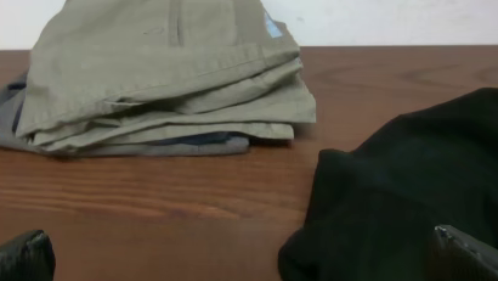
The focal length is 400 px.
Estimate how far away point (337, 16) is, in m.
0.588
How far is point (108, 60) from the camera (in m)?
0.378
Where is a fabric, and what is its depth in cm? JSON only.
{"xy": [162, 65], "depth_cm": 37.4}
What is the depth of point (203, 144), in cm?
38.5
